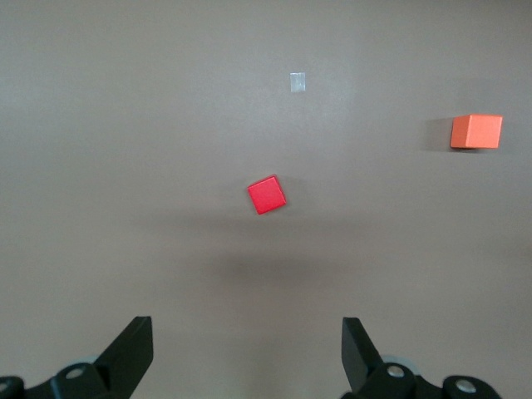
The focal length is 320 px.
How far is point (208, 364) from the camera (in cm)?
62.1
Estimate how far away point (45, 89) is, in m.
0.539
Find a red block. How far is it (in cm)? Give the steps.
Position in the image: (266, 195)
Opposite edges: (260, 179), (273, 210)
Size in pixels = sqrt((273 - 260)^2 + (210 - 179)^2) = 34 px
Actual size: about 5.3 cm
Distance = focal length * actual size / size in pixels = 320 * 5.3 / 34 = 49.9 cm
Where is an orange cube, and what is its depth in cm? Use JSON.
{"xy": [475, 132], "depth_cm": 48.3}
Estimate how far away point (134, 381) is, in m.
0.128
